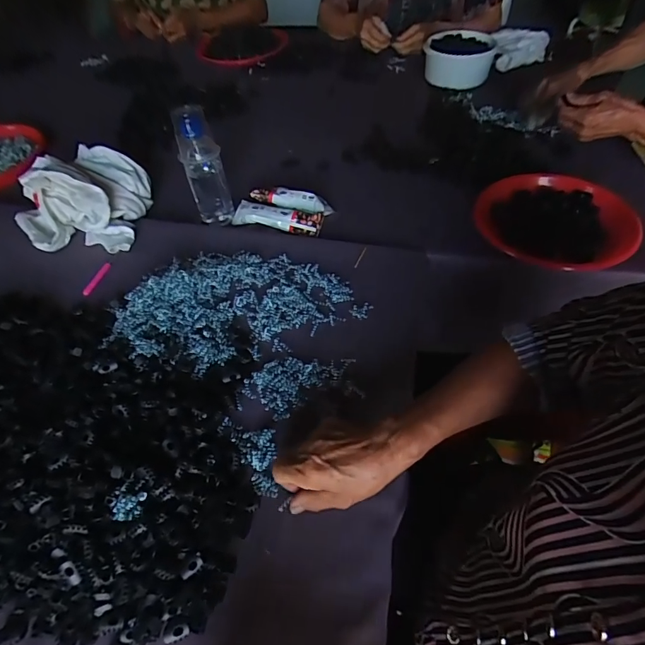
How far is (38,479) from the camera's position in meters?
0.41

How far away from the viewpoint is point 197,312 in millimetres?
571

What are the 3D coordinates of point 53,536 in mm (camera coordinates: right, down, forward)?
(-234, 186, 363)

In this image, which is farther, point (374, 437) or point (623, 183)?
point (623, 183)

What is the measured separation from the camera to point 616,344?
0.32 meters

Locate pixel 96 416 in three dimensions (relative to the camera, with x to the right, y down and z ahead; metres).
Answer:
(-0.237, 0.098, 0.438)

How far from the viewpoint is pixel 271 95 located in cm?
115.9

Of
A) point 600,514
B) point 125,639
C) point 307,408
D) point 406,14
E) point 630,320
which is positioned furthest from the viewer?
point 406,14

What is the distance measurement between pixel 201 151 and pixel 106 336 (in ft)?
1.07

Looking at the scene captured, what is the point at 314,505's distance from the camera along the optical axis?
15.45 inches

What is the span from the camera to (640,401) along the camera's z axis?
0.798 ft

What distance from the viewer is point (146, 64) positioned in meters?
1.01

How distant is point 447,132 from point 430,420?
2.198ft

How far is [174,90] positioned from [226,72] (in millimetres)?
196

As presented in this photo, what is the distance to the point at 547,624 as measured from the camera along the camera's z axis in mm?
238

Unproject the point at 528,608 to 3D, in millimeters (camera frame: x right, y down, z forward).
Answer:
(130, 181, 266)

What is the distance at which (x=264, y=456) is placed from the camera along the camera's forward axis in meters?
0.44

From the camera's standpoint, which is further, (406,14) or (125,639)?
(406,14)

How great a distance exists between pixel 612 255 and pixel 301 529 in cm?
54.5

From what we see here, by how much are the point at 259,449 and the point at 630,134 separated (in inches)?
29.17

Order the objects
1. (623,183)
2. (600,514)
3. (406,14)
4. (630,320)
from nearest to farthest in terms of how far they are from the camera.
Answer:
(600,514) < (630,320) < (623,183) < (406,14)

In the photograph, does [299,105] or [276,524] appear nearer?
[276,524]

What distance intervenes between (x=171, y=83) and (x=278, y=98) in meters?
0.29
